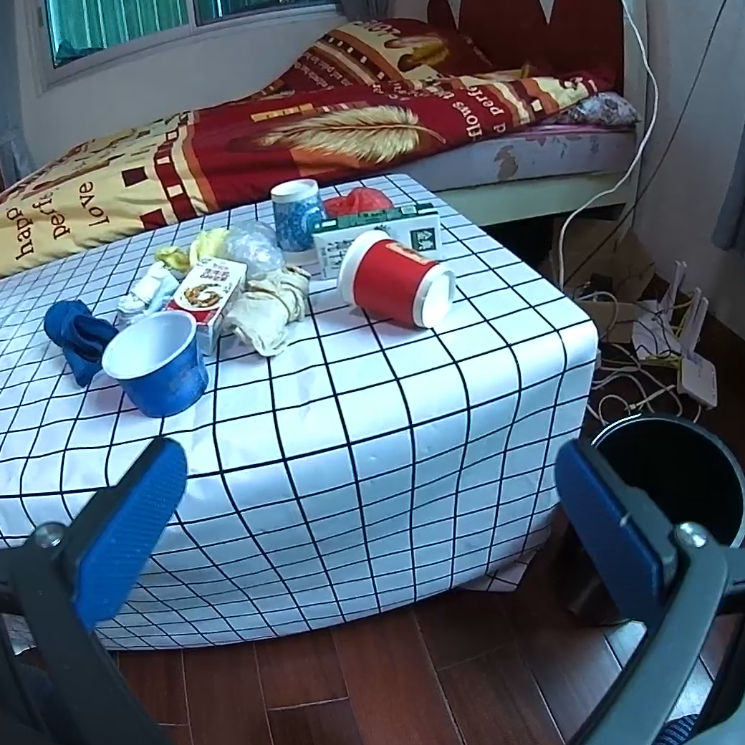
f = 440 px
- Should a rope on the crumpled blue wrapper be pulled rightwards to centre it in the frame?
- Yes.
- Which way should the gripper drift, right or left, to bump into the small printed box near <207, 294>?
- Left.
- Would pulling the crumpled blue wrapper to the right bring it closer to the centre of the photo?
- Yes.
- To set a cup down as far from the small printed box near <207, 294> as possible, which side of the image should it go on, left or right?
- Right.
